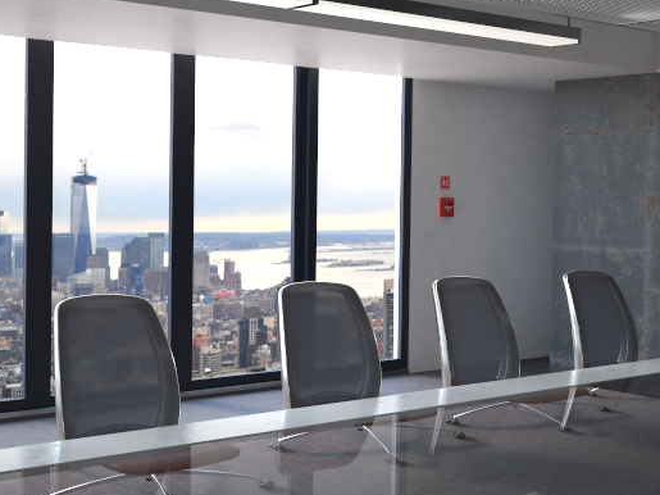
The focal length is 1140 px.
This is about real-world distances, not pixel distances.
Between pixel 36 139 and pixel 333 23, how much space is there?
2286 mm

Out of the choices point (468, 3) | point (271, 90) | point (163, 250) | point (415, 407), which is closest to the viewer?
point (415, 407)

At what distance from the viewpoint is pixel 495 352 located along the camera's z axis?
534cm

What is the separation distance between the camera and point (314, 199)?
919 centimetres

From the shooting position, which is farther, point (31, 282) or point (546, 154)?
point (546, 154)

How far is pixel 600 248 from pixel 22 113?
472cm

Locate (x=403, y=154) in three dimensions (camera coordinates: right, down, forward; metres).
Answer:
(0.63, -0.80, 9.81)

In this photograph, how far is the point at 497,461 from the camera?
11.4 ft

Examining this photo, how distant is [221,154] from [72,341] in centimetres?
478

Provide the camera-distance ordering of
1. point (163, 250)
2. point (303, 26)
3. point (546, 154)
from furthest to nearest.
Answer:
1. point (546, 154)
2. point (163, 250)
3. point (303, 26)

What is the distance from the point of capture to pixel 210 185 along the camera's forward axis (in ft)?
28.3

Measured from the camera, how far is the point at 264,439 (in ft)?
12.2

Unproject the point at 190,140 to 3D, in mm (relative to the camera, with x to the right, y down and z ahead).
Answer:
(-1046, -802, 8484)

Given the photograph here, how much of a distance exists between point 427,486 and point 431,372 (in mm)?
6870

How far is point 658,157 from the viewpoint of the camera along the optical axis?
8921 mm

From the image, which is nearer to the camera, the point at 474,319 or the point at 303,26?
the point at 474,319

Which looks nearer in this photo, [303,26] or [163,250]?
[303,26]

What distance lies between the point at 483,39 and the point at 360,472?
490cm

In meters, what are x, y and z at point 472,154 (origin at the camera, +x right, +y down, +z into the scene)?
(1.29, -0.85, 10.32)

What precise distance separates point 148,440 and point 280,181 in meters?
5.51

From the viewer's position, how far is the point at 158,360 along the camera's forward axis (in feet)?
13.8

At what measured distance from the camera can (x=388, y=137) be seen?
9700mm

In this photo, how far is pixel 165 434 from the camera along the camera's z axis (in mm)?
3766
